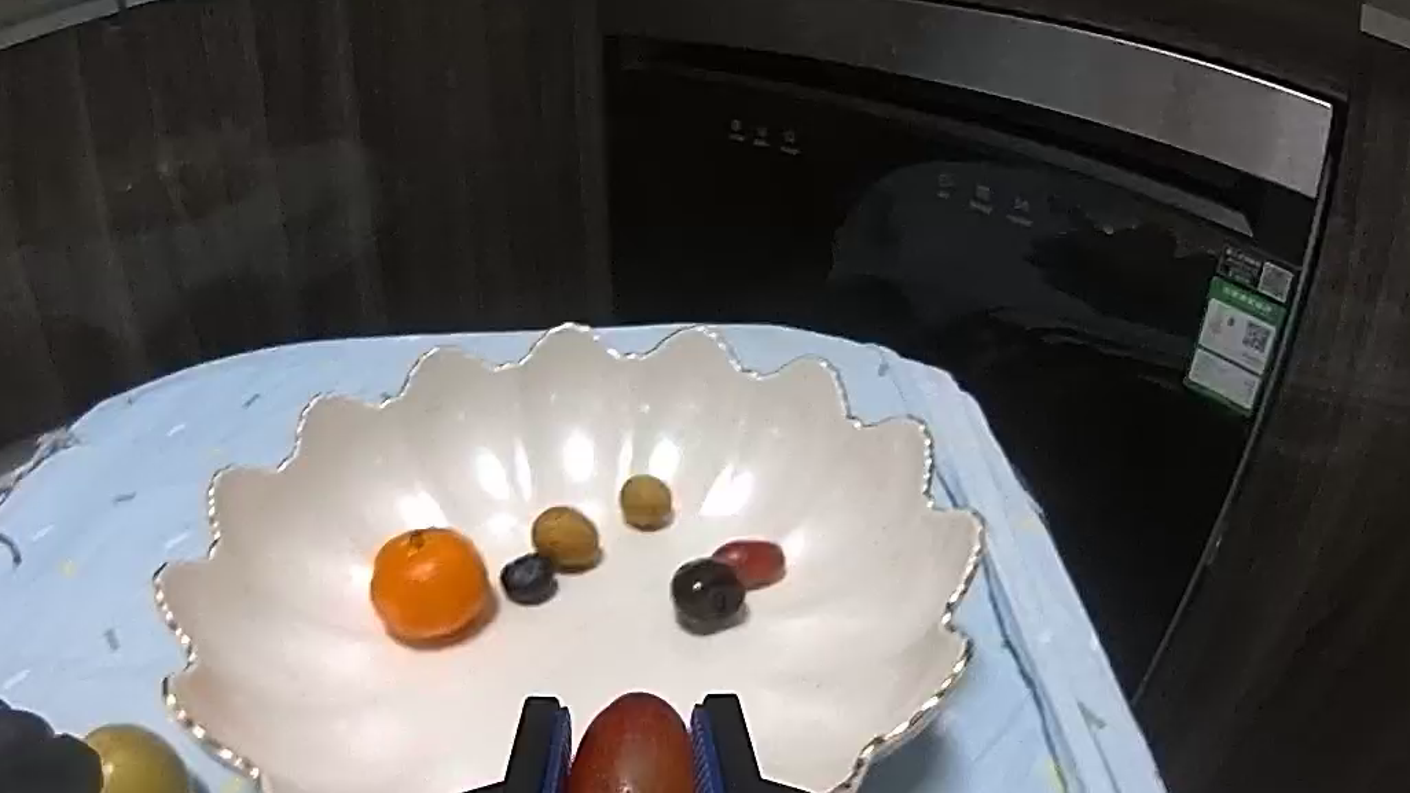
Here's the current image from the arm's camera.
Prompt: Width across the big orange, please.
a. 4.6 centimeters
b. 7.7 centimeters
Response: a.

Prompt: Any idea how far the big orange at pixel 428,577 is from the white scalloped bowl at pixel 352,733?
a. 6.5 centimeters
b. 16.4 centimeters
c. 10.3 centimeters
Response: a.

